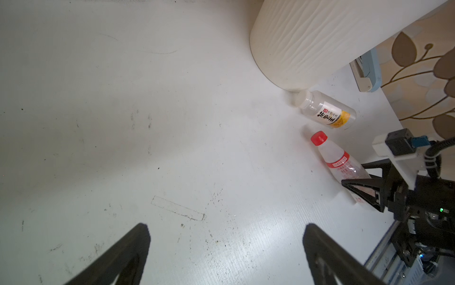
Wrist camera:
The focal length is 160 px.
the bottle at pixel <320, 107> left/right from fingers	21.3 cm to the right
remaining stroke from the gripper tips to the bottle at pixel <320, 107>	28.7 cm
